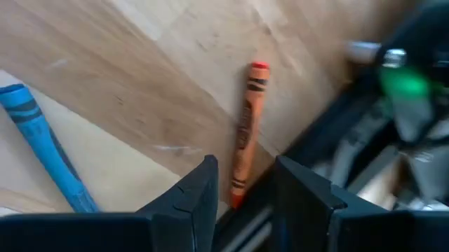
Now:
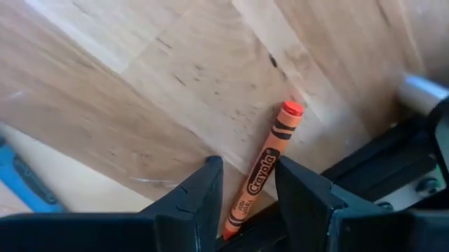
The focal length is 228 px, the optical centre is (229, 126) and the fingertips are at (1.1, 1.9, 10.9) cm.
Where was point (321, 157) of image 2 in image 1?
[303, 112]
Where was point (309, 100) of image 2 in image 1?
[293, 62]
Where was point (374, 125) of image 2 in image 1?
[336, 82]
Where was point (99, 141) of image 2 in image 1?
[129, 108]
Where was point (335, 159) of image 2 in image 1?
[314, 113]
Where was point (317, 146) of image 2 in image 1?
[300, 102]
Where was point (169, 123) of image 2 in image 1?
[191, 86]
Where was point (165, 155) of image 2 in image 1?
[187, 120]
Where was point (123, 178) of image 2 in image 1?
[146, 146]
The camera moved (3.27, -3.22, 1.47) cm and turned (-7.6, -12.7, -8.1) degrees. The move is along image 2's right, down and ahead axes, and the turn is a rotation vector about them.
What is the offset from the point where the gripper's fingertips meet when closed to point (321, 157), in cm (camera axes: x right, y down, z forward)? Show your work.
Match in image 1: (303, 112)
Lens distortion: small
Corrected for the turn = (303, 112) rotated by (7.6, 12.7, 8.1) degrees = (370, 94)
Parallax in y = 94 - 157 = -63 px
Pixels from centre = 94 - 126 = -32 px
Depth = (focal length · move down - pixels from centre · move ahead) / parallax = (228 · (-3.22) - (-32) · 1.47) / (-63) = (-734.16 - (-47.04)) / (-63) = -687.12 / (-63) = 10.9 cm
Right of the camera = (x - centre x) · depth / focal length = (321 - 229) · 10.9 / 228 = 4.4 cm
Down from the camera = (y - centre y) · depth / focal length = (157 - 126) · 10.9 / 228 = 1.5 cm
From the fingertips = (right, down, depth) - fingertips = (4.4, 1.5, 10.9) - (1.1, 1.9, 10.9) = (3.3, -0.4, 0.0) cm
Would the fingertips close on that exact spot? maybe
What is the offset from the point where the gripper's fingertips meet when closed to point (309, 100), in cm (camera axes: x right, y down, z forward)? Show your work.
Match in image 1: (293, 62)
Lens distortion: small
Corrected for the turn = (293, 62) rotated by (7.6, 12.7, 8.1) degrees = (369, 35)
Parallax in y = 35 - 100 = -65 px
Pixels from centre = 35 - 126 = -91 px
Depth = (focal length · move down - pixels from centre · move ahead) / parallax = (228 · (-3.22) - (-91) · 1.47) / (-65) = (-734.16 - (-133.77)) / (-65) = -600.39 / (-65) = 9.2 cm
Right of the camera = (x - centre x) · depth / focal length = (309 - 229) · 9.2 / 228 = 3.2 cm
Down from the camera = (y - centre y) · depth / focal length = (100 - 126) · 9.2 / 228 = -1.0 cm
From the fingertips = (right, down, depth) - fingertips = (3.2, -1.0, 9.2) - (1.1, 1.9, 10.9) = (2.1, -2.9, -1.7) cm
Would the fingertips close on that exact spot? no
